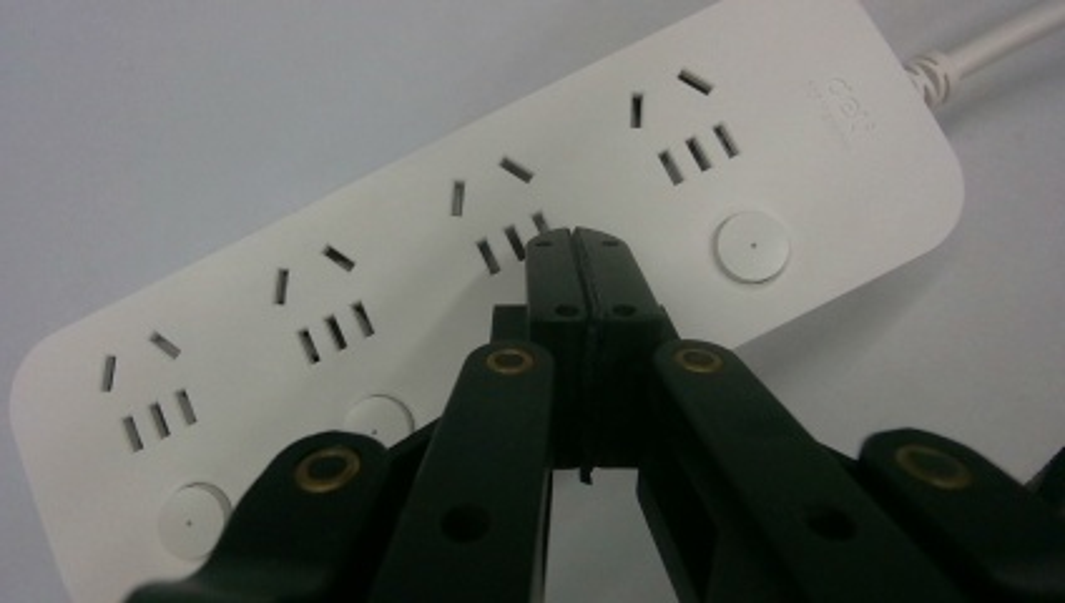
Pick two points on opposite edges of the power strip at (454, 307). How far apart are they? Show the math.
Real span ≈ 20.4 cm
Edges: (41, 509), (910, 85)
Apparent span = √((910 - 41)² + (509 - 85)²) = 967 px
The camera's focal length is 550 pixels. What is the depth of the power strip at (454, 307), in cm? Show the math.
Distance = focal length × real span / apparent span = 550 × 20.4 / 967 = 11.6 cm
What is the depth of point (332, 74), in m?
0.158
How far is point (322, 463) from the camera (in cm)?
6.2
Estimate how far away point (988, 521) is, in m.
0.053
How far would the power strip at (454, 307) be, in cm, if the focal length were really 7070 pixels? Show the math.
Distance = focal length × real span / apparent span = 7070 × 20.4 / 967 = 149.1 cm
